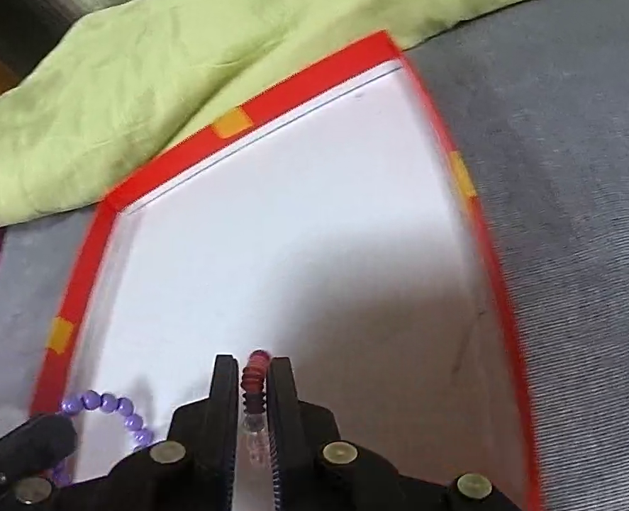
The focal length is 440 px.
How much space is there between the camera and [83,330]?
278mm

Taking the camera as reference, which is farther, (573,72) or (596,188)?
(573,72)

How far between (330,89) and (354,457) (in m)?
0.24

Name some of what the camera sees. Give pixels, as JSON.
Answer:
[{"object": "purple bracelet", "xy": [111, 414]}]

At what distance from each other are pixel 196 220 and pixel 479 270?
18.9cm

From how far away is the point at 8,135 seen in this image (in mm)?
376

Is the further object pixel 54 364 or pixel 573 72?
pixel 54 364

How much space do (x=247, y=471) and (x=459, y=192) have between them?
5.83 inches

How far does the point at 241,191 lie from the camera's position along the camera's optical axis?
0.28 metres

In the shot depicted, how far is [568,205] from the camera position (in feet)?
0.53

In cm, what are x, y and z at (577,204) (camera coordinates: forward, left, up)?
(16.0, -11.3, 2.1)

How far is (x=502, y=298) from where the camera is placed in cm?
13.2

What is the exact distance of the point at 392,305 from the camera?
174mm

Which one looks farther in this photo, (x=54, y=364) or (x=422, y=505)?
(x=54, y=364)

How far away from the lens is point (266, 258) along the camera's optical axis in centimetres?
22.7

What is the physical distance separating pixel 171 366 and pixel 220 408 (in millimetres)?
138

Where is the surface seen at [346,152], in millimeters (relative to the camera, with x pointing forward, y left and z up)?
(241, -19, 58)

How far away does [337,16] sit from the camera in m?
0.27
